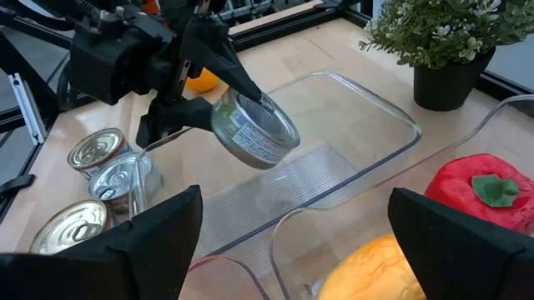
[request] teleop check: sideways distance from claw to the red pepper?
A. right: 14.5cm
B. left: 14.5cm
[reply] A
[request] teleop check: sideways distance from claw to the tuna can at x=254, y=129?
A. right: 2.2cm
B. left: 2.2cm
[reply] B
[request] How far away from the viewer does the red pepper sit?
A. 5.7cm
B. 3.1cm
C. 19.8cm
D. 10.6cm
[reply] C
